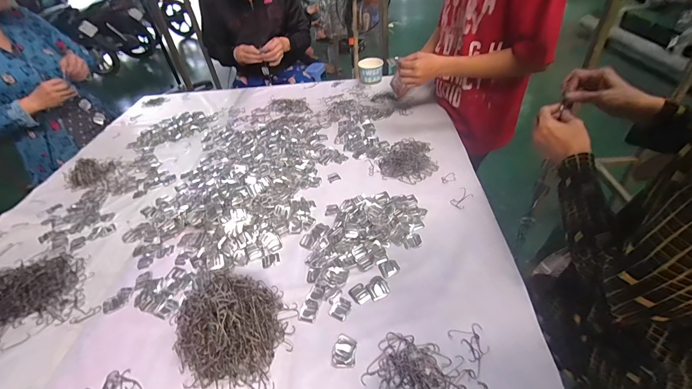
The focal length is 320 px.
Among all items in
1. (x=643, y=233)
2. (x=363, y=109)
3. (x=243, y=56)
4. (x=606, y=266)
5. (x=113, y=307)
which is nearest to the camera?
(x=643, y=233)

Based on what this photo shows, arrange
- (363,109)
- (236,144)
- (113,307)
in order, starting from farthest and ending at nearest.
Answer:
(363,109) → (236,144) → (113,307)

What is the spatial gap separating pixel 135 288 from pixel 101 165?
21.76 inches

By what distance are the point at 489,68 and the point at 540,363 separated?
0.679m

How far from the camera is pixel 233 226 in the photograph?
682 mm

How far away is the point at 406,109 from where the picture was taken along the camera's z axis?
3.424 ft

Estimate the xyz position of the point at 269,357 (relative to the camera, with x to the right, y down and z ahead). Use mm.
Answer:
(-118, 254, 494)

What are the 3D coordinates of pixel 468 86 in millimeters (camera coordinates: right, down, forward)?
(341, -301, 883)

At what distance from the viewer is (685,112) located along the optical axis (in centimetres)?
51.9

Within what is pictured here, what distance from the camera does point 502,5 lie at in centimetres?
72.5

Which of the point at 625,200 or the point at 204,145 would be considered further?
the point at 625,200

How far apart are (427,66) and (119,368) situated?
88.5 cm

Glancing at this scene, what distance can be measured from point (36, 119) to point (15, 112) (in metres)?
0.056

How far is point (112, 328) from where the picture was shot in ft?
1.849

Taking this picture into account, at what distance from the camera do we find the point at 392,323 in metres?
0.518

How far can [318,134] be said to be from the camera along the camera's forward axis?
982 millimetres

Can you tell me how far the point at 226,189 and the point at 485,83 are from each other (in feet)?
2.396

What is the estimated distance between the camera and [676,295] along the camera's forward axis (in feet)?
1.097

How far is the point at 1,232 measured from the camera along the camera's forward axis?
79.1 centimetres

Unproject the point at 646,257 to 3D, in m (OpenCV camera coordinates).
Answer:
(0.318, 0.066, 0.336)

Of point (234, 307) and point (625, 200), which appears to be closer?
point (234, 307)

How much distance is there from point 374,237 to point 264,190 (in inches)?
11.46

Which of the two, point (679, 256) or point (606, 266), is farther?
point (606, 266)
